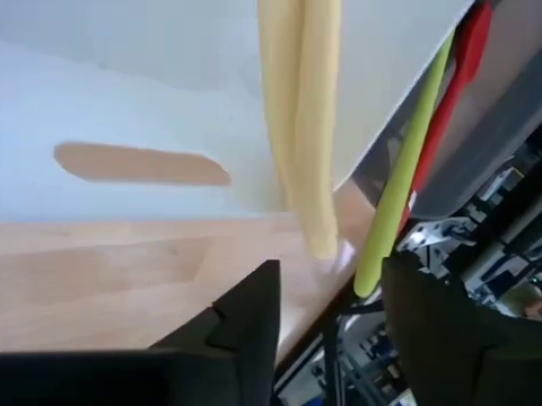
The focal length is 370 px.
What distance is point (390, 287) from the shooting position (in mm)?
95

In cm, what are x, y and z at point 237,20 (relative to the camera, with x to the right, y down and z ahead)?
(-1.5, -8.1, 16.4)

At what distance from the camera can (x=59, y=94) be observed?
0.483 ft

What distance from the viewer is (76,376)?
0.122ft

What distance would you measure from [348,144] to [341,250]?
292 mm

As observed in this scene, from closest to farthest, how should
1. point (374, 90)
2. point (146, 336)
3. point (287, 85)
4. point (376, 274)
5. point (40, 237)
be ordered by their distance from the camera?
point (287, 85) < point (374, 90) < point (376, 274) < point (40, 237) < point (146, 336)

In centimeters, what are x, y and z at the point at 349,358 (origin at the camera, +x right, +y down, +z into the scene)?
(12.6, 24.8, 57.4)

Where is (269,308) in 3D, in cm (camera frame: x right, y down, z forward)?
(0.0, 2.4, 8.4)

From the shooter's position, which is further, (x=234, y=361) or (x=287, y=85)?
(x=287, y=85)

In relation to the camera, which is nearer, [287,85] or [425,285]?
[425,285]

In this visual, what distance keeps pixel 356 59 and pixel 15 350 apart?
0.854 ft

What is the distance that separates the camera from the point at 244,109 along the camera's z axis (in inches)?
7.95

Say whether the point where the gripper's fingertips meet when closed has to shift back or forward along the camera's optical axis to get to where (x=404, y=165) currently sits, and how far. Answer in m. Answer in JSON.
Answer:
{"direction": "forward", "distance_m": 0.062}

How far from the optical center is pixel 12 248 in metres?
0.184

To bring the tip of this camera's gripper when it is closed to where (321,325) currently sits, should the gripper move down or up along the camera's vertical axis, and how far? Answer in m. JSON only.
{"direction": "down", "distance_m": 0.165}

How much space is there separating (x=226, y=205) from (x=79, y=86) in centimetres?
12.1

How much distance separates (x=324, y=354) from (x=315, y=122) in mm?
511

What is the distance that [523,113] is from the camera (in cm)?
40.7

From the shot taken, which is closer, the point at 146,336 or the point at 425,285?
the point at 425,285

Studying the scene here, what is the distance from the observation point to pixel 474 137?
0.392 metres

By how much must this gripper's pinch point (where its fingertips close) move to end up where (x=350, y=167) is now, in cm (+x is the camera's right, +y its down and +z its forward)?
(1.4, -3.4, 3.3)

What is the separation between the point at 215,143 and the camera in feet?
0.677

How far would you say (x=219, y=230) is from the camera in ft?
0.870

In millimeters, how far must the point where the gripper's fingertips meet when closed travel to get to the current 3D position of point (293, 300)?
346

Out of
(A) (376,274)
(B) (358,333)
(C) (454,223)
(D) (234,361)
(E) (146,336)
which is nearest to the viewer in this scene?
(D) (234,361)

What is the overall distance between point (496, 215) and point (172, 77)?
68.8 cm

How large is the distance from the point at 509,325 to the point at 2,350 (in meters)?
0.272
